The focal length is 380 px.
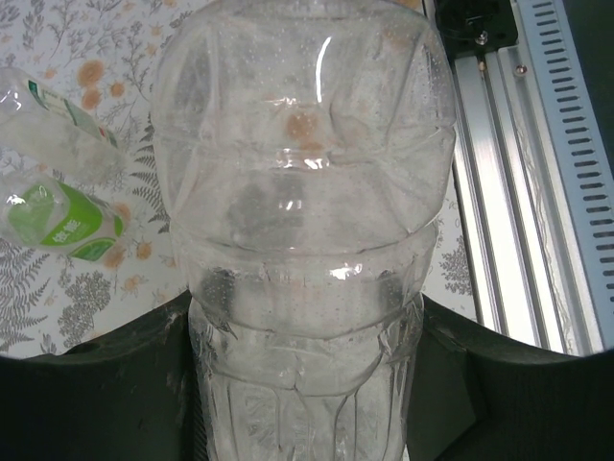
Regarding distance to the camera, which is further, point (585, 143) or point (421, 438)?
point (585, 143)

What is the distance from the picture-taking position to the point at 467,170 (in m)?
0.359

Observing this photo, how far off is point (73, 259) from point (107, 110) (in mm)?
191

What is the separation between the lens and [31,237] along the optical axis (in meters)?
0.321

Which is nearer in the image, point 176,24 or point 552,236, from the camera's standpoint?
point 552,236

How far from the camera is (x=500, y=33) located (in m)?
0.376

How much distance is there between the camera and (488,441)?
0.213 feet

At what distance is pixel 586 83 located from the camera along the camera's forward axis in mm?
355

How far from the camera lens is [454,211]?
1.157ft

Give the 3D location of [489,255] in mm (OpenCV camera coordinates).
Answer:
(168, 22, 337)

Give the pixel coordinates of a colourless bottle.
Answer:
(302, 192)

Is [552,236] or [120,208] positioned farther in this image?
[120,208]

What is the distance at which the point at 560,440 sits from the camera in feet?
0.158

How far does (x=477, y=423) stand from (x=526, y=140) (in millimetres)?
359

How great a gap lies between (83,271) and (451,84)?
446 millimetres

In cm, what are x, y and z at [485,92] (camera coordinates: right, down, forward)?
(18.3, -13.9, 37.4)

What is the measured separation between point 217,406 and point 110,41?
1.815 ft

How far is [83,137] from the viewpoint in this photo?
1.262ft
